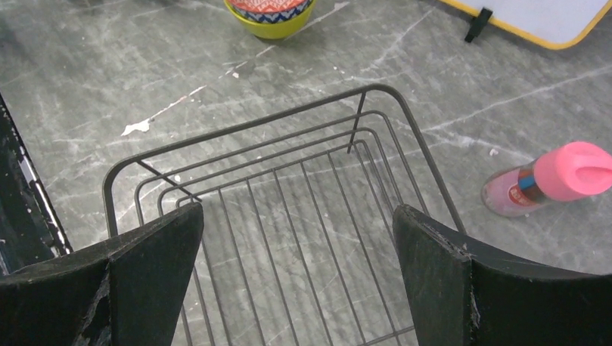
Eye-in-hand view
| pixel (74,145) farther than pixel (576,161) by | 151 mm |
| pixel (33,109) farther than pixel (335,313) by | 66 mm |
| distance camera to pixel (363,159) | 373 mm |
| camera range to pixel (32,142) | 389 mm |
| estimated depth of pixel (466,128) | 377 mm |
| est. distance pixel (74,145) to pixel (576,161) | 494 mm |
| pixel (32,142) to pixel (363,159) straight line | 390 mm |
